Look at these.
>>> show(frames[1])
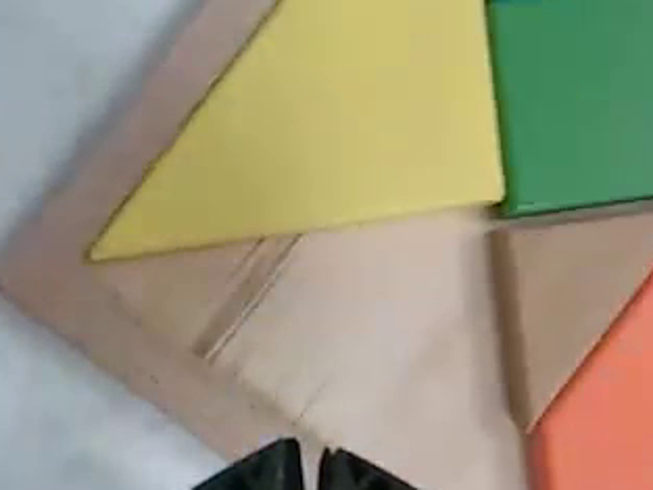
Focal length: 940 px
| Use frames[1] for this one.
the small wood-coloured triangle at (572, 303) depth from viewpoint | 156 millimeters |
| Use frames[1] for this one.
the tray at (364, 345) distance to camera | 163 millimeters |
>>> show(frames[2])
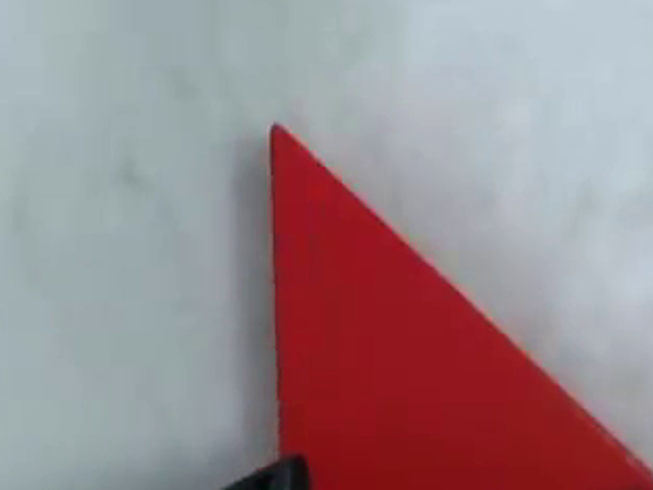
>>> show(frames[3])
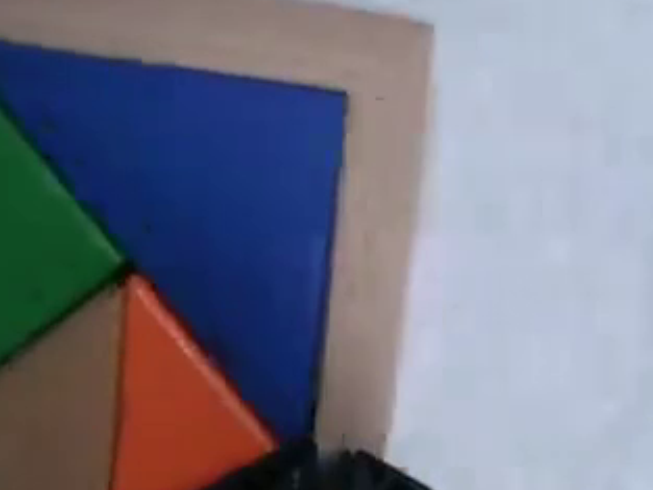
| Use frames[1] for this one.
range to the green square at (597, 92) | 158 millimeters |
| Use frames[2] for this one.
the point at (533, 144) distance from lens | 127 millimeters |
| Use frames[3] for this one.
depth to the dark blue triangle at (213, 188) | 119 millimeters |
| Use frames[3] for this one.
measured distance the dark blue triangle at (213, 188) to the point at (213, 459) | 34 millimeters |
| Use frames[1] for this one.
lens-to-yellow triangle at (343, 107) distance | 158 millimeters |
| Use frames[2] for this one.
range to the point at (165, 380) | 136 millimeters |
